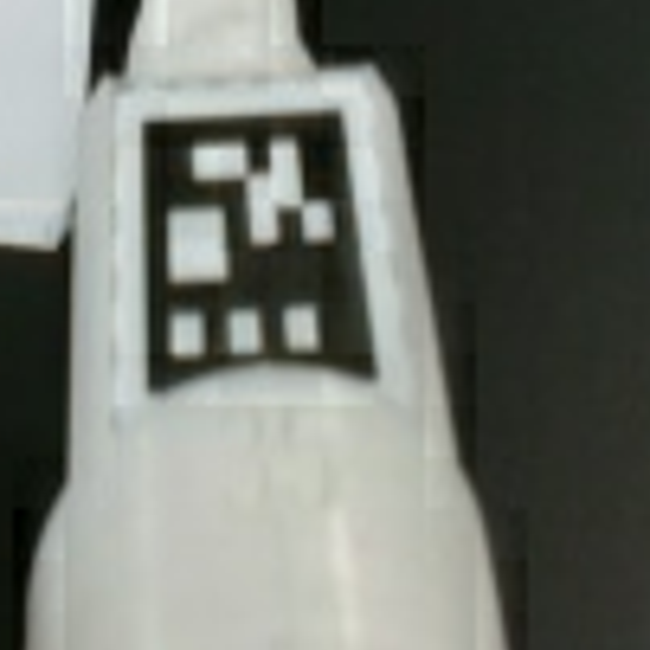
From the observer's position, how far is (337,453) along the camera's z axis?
0.261 feet

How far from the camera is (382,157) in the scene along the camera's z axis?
9.7 centimetres

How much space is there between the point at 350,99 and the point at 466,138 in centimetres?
4.8

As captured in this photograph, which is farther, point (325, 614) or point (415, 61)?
point (415, 61)

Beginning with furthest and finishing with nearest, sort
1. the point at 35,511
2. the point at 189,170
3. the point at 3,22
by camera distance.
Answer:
the point at 3,22 > the point at 35,511 > the point at 189,170

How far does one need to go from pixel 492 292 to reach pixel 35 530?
0.061 meters

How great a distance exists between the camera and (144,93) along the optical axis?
0.097 metres

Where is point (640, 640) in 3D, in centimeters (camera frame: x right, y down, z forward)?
(3.5, 2.0, 12.4)

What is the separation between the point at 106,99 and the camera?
0.318 feet

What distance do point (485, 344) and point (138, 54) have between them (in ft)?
0.162

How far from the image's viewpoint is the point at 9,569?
115 mm

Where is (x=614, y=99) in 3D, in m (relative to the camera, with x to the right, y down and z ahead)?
(0.040, -0.018, 0.149)

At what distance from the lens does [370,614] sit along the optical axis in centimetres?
7.4

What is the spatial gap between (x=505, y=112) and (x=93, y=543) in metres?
0.084

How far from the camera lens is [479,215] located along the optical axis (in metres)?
0.140

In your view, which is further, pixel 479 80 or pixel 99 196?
pixel 479 80

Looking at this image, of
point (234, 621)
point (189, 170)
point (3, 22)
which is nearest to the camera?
point (234, 621)

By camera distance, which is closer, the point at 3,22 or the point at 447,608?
the point at 447,608

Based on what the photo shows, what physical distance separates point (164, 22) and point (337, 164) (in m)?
0.029

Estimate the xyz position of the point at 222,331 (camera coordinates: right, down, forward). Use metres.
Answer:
(-0.009, 0.000, 0.086)

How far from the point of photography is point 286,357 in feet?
0.281

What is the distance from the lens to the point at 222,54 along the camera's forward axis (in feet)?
0.355
